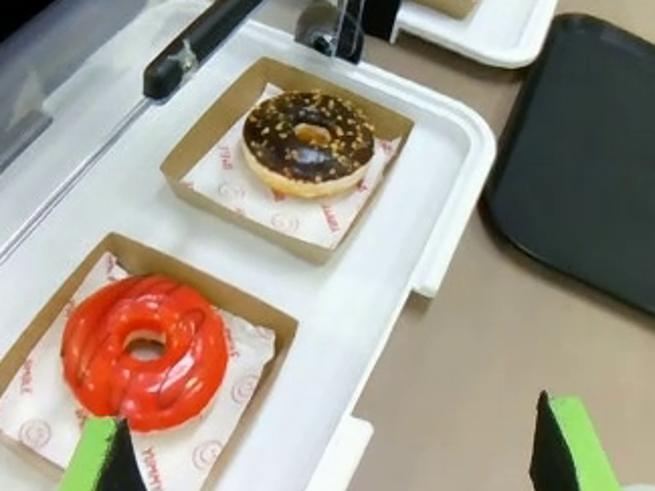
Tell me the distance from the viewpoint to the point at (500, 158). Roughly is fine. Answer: About 56 cm.
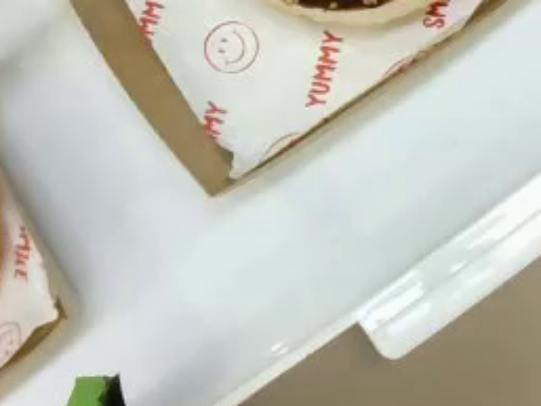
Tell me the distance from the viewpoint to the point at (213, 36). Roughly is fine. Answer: About 25 cm.
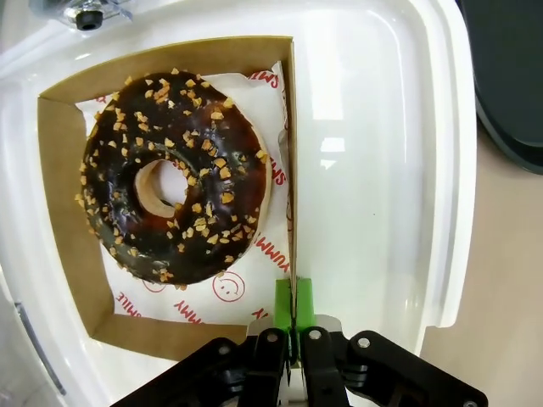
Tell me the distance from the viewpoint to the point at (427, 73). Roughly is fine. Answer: About 11 cm.
